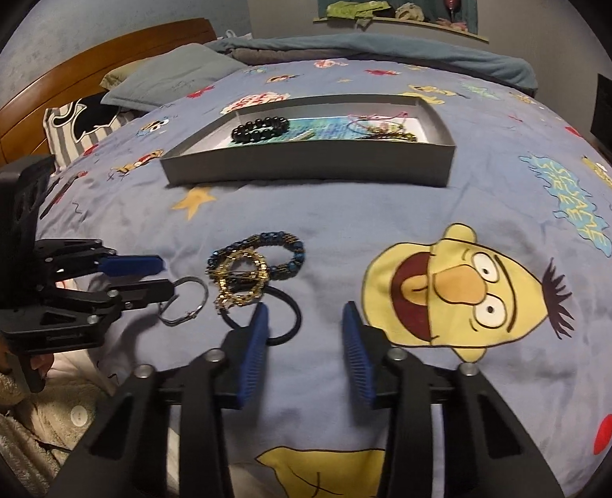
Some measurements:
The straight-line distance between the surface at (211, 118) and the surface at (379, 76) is 0.51 m.
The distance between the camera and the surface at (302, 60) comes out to 0.95 m.
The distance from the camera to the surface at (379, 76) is 0.57 m.
